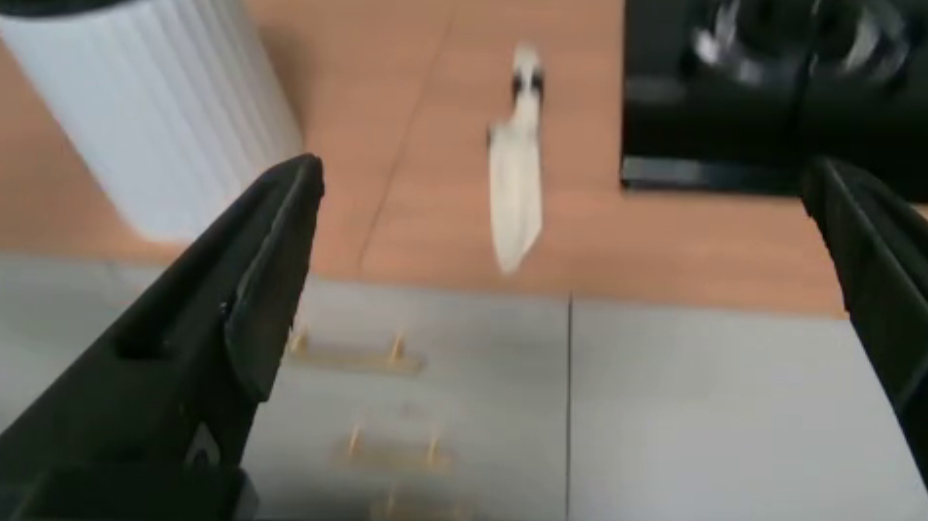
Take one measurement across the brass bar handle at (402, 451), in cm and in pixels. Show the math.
Actual span ≈ 13.7 cm
Endpoints: (346, 445), (452, 458)
Span in the image = √((452 − 346)² + (458 − 445)²) = 107 px
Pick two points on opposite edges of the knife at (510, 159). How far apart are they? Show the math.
Actual span ≈ 4.2 cm
Endpoints: (489, 159), (540, 159)
Span in the image = 540 − 489 = 51 px
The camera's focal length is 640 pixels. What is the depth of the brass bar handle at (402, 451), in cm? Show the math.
Depth = focal length × actual span / span in the image = 640 × 13.7 / 107 = 81.9 cm
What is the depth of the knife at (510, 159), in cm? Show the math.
Depth = focal length × actual span / span in the image = 640 × 4.2 / 51 = 52.7 cm
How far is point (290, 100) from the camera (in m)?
0.615
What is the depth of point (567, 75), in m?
0.621
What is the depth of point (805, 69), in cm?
60.0
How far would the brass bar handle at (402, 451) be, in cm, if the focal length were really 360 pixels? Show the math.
Depth = focal length × actual span / span in the image = 360 × 13.7 / 107 = 46.1 cm
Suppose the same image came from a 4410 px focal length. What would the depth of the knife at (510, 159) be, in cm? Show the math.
Depth = focal length × actual span / span in the image = 4410 × 4.2 / 51 = 363.2 cm
